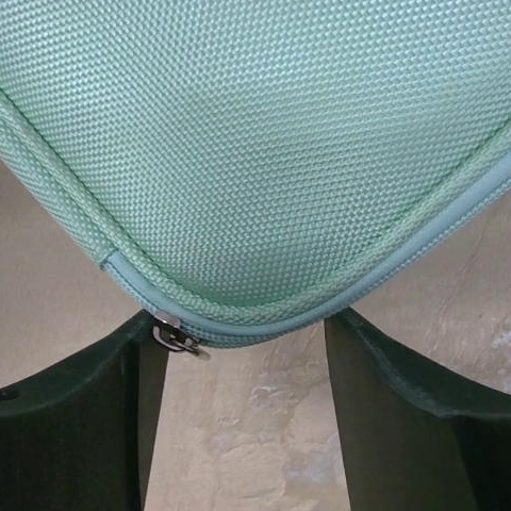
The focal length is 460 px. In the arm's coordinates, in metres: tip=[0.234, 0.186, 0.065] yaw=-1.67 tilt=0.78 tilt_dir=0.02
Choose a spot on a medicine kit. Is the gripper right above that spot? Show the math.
Medicine kit: pixel (261, 160)
Where the gripper would land: (247, 310)
Gap right in the picture ≈ 0.008 m
Gap up in the picture ≈ 0.043 m
Picture right, in the arm's axes = (cos(yaw), sin(yaw)) = (cos(-1.67), sin(-1.67)) = (-0.099, -0.995)
Picture up, in the arm's axes = (-sin(yaw), cos(yaw)) = (0.995, -0.099)
Move = gap right × picture right + gap up × picture up = 0.008 × (-0.099, -0.995) + 0.043 × (0.995, -0.099) = (0.042, -0.012) m
Goal = tip + move = (0.234, 0.186) + (0.042, -0.012) = (0.276, 0.174) m
Distance to move = √(0.042² + (-0.012)²) = 0.044 m
Lined up (within 0.02 m)? 0.044 ≥ 0.02, so no
